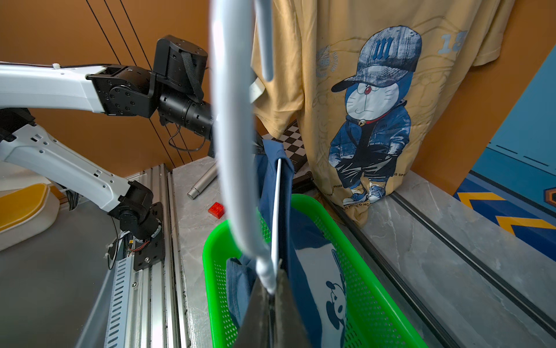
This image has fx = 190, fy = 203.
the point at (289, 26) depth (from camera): 264 millimeters
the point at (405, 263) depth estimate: 420 millimeters
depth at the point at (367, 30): 305 millimeters
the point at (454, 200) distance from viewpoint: 515 millimeters
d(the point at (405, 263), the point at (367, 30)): 431 millimeters
